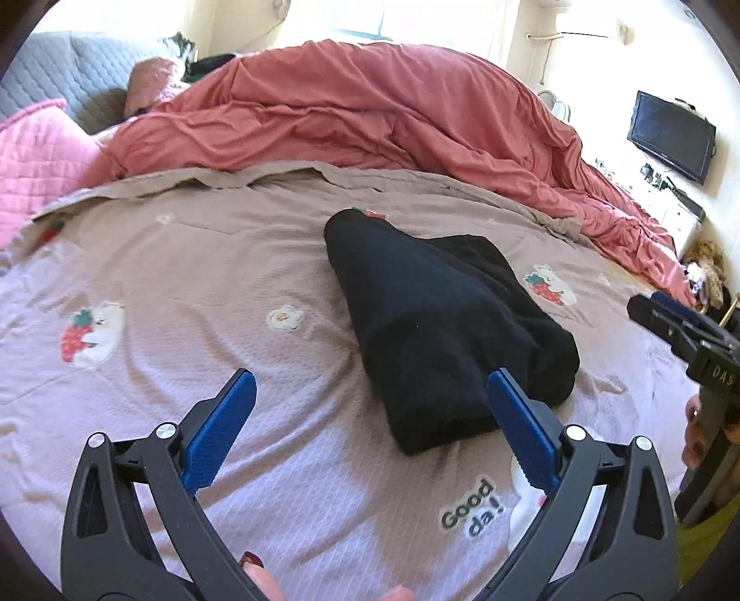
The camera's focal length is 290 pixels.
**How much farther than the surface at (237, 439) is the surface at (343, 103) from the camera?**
Approximately 33.6 cm

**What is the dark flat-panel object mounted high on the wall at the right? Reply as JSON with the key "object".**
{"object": "television"}

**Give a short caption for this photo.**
Gripper reaching toward black cloth on a bed

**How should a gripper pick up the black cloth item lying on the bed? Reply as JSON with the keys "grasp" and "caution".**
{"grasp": "pinch a raised fold of the fabric between the fingers and lift slowly", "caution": "avoid catching the bed cover underneath"}

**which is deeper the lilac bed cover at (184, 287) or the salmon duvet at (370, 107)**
The salmon duvet

